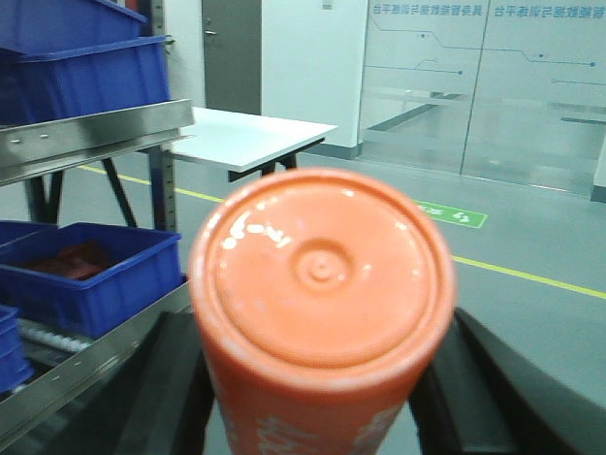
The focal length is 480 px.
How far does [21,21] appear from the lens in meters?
1.040

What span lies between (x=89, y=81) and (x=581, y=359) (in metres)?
2.578

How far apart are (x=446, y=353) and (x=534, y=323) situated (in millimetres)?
3049

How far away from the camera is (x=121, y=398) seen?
8.1 centimetres

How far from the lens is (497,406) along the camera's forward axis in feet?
0.271

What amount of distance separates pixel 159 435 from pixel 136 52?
1189mm

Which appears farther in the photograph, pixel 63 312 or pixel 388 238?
pixel 63 312

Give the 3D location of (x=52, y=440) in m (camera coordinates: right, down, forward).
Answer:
(-0.037, 0.031, 0.072)

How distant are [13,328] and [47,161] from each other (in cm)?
34.8

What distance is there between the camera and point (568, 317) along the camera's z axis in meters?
2.910

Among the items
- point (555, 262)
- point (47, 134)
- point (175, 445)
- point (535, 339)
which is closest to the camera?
point (175, 445)

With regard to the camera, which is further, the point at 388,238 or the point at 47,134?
the point at 47,134

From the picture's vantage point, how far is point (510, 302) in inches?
119.41

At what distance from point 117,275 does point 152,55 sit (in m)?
0.540

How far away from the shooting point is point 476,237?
3.979 metres

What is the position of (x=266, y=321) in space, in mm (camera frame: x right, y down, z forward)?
(-6, 16, 79)

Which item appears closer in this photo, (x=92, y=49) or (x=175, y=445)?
(x=175, y=445)

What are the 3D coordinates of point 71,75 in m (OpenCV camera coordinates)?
(-0.489, -0.322, 1.009)

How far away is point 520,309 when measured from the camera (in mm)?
2937

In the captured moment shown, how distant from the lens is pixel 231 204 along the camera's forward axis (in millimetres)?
91

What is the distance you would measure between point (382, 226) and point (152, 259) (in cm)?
101.8

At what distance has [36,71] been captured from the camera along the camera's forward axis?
3.428 feet

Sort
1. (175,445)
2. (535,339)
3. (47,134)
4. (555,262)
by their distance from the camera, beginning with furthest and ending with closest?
1. (555,262)
2. (535,339)
3. (47,134)
4. (175,445)
